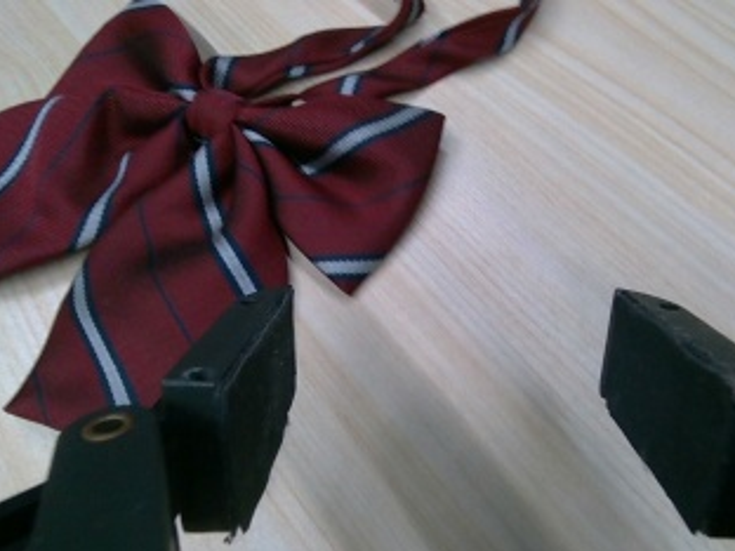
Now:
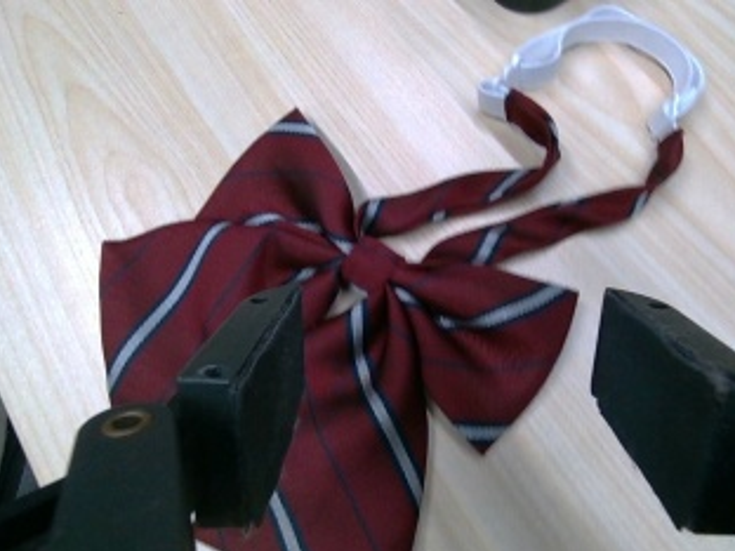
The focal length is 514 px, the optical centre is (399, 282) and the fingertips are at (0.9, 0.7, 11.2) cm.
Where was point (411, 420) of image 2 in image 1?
[263, 261]
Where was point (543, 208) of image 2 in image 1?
[406, 51]
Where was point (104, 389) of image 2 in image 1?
out of view
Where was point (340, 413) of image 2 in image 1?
[183, 262]
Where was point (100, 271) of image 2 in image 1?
out of view
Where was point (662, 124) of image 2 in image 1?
out of view
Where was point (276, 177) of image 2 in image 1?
[124, 51]
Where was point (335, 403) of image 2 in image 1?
[178, 252]
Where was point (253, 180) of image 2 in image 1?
[101, 58]
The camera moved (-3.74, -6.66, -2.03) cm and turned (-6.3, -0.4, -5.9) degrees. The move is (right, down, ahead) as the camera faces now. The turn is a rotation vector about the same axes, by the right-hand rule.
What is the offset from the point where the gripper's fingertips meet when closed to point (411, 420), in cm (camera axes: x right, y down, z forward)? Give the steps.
Match in image 1: (263, 261)
Lens distortion: small
Corrected for the turn = (263, 261) rotated by (6.3, 0.4, 5.9) degrees = (271, 190)
Disparity in y = 190 - 420 = -230 px
Pixels from centre = 190 - 282 = -92 px
Depth = (focal length * move down - pixels from centre * move ahead) / disparity = (514 * (-6.66) - (-92) * (-2.03)) / (-230) = (-3423.24 - 186.76) / (-230) = -3610 / (-230) = 15.7 cm
Right of the camera = (x - centre x) * depth / focal length = (411 - 399) * 15.7 / 514 = 0.4 cm
Down from the camera = (y - centre y) * depth / focal length = (420 - 282) * 15.7 / 514 = 4.2 cm
From the fingertips = (right, down, depth) - fingertips = (0.4, 4.2, 15.7) - (0.9, 0.7, 11.2) = (-0.5, 3.5, 4.5) cm
Between the fingers? no
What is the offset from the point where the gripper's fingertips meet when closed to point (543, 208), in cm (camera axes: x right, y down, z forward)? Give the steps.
Match in image 1: (406, 51)
Lens distortion: small
Corrected for the turn = (406, 51) rotated by (6.3, 0.4, 5.9) degrees = (438, -18)
Disparity in y = -18 - 208 = -226 px
Pixels from centre = -18 - 282 = -300 px
Depth = (focal length * move down - pixels from centre * move ahead) / disparity = (514 * (-6.66) - (-300) * (-2.03)) / (-226) = (-3423.24 - 609) / (-226) = -4032.24 / (-226) = 17.8 cm
Right of the camera = (x - centre x) * depth / focal length = (543 - 399) * 17.8 / 514 = 5.0 cm
Down from the camera = (y - centre y) * depth / focal length = (208 - 282) * 17.8 / 514 = -2.6 cm
From the fingertips = (right, down, depth) - fingertips = (5.0, -2.6, 17.8) - (0.9, 0.7, 11.2) = (4.1, -3.3, 6.6) cm
Between the fingers? no
